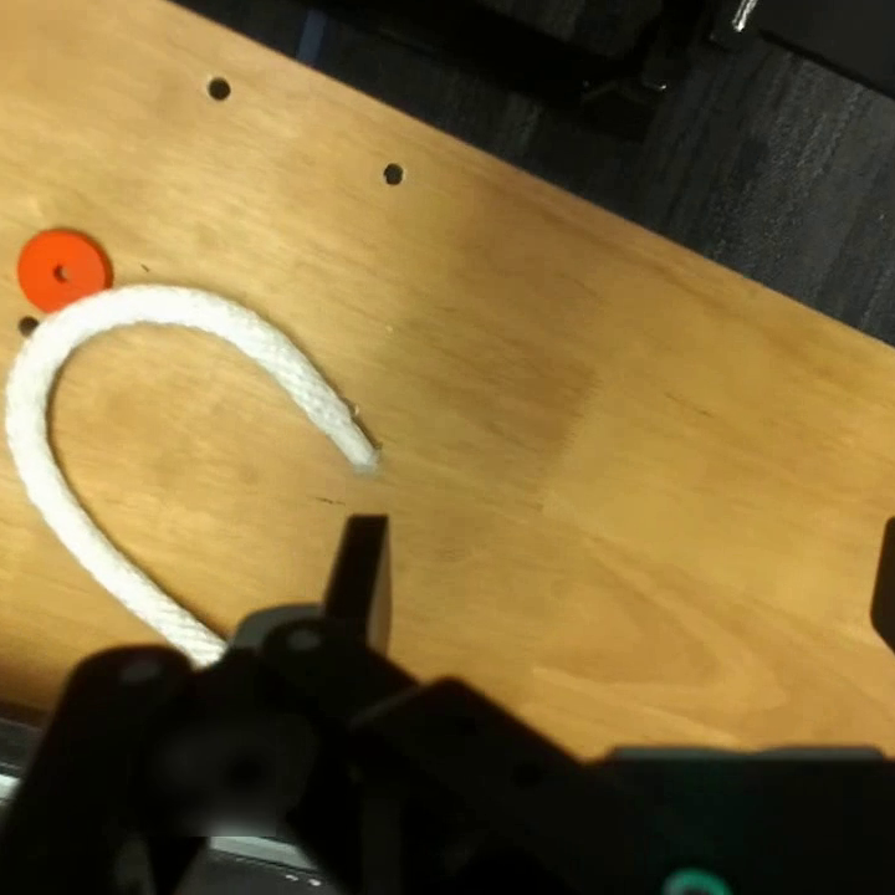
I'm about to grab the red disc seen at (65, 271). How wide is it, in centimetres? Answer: 4.0 cm
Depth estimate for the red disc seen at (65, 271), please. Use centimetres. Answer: 39.7 cm
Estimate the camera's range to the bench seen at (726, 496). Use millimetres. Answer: 453 mm
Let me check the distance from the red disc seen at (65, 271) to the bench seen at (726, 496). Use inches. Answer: 12.8 in
